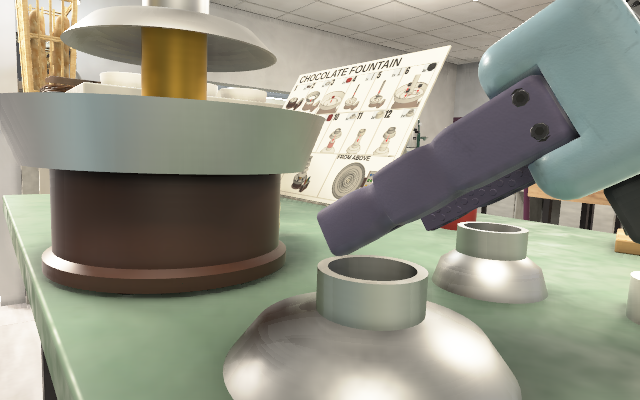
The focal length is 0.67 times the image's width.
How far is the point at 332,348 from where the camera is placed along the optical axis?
0.158m

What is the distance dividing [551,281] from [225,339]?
25.1 cm

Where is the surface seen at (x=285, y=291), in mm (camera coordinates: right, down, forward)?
(-22, 59, 281)

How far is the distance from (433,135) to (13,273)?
6.593 m

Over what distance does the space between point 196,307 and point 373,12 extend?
5.331 m

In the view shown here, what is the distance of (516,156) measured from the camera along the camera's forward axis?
0.341ft

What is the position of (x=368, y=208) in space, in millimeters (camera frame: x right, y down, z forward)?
(15, 3, 132)

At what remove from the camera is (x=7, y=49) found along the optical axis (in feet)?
6.607

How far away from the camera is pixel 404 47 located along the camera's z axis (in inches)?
261.26

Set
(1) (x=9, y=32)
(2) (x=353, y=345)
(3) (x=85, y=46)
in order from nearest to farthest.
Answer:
(2) (x=353, y=345) < (3) (x=85, y=46) < (1) (x=9, y=32)

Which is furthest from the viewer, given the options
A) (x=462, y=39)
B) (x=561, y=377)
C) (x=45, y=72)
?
(x=462, y=39)

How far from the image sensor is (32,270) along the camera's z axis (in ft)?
1.001

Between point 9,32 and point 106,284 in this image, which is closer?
point 106,284

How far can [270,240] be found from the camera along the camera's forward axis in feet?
1.042

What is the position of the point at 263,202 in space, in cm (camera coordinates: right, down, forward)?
(-3.9, 0.2, 30.3)

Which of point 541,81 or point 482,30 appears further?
point 482,30

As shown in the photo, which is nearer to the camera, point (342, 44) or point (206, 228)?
point (206, 228)

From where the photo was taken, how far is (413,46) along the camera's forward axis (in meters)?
6.528

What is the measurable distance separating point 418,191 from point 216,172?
15.8 centimetres

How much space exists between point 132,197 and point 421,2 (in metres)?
5.012

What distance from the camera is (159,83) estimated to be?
0.306 meters

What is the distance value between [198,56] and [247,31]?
43 millimetres

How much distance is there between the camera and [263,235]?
30.7cm
